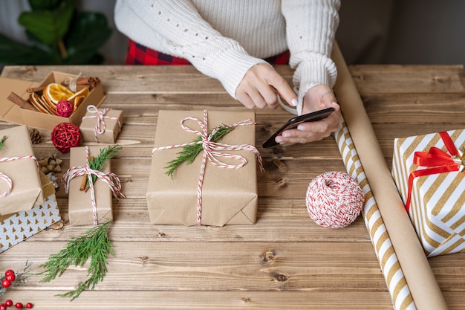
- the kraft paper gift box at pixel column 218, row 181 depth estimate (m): 1.2
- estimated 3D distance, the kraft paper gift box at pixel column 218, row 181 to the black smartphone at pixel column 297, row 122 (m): 0.2
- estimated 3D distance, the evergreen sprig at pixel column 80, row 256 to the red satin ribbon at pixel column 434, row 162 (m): 0.6
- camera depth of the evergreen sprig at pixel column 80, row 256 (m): 1.2
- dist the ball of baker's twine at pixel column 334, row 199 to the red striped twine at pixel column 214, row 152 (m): 0.2
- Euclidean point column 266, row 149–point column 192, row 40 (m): 0.3
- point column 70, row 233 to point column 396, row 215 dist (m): 0.6
